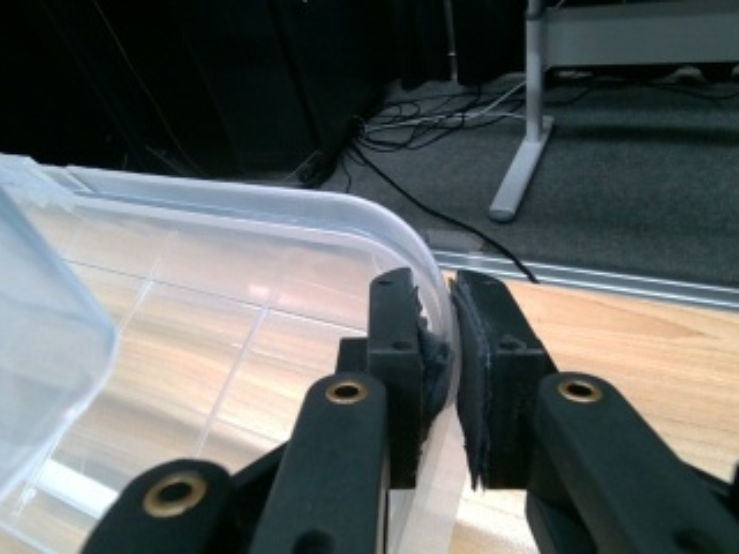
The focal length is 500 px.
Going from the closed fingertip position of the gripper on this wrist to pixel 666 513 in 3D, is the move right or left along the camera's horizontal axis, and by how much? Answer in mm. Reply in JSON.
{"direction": "right", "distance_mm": 17}

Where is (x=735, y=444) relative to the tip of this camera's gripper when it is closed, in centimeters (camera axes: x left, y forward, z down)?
(-14.0, 9.0, 6.4)

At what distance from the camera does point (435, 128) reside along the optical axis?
5.654 ft

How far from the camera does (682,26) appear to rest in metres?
1.180

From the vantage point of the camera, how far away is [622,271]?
1123 millimetres

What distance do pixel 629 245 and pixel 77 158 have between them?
142.4cm

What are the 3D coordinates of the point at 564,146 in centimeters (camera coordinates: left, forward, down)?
(-59.2, 149.2, -39.6)

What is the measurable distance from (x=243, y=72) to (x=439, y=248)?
2.376 feet

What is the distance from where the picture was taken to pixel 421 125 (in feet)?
5.778

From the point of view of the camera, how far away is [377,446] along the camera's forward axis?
63mm

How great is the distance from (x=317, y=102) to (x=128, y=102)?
506 mm

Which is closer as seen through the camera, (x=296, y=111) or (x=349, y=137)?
(x=296, y=111)

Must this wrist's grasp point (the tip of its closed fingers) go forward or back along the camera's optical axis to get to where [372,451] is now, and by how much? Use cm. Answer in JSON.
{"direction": "back", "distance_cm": 5.0}

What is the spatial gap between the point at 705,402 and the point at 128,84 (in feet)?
4.683

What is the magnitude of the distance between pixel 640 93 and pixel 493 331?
1.853 m

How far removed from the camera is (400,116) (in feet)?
6.028

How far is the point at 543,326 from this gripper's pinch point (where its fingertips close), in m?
0.175

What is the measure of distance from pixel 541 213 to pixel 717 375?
3.774 feet

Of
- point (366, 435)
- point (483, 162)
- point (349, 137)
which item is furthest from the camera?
point (349, 137)

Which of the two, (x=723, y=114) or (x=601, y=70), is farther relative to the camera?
(x=601, y=70)

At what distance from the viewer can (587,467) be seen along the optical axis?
5.8 centimetres

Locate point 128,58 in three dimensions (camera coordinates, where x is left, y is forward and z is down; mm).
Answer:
(596, 1266, -541)

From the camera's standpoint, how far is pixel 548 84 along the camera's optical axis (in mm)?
1768

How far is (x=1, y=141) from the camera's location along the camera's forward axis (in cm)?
120.4

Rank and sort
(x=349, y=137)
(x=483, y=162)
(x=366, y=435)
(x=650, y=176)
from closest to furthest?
(x=366, y=435) < (x=650, y=176) < (x=483, y=162) < (x=349, y=137)

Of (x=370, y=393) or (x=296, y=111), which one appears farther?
(x=296, y=111)

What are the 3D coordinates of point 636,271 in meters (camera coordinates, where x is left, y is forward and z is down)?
(-0.609, 1.114, -0.013)
